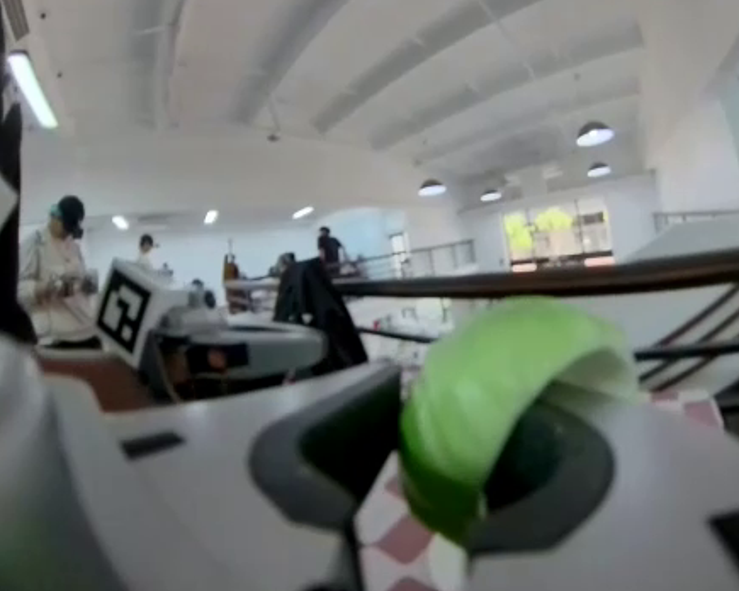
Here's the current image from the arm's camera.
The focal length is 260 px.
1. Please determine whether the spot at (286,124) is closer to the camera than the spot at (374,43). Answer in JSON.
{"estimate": false}
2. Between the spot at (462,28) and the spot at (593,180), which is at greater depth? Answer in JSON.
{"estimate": "spot at (593,180)"}
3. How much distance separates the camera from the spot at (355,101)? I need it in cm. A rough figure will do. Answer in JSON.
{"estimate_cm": 362}
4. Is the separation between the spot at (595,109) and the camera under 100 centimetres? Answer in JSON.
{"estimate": false}
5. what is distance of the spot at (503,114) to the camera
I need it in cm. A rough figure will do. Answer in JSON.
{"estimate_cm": 388}
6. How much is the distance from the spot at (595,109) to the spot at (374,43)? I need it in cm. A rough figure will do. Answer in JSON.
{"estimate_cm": 453}
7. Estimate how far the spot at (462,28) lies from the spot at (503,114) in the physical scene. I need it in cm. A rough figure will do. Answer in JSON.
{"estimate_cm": 257}
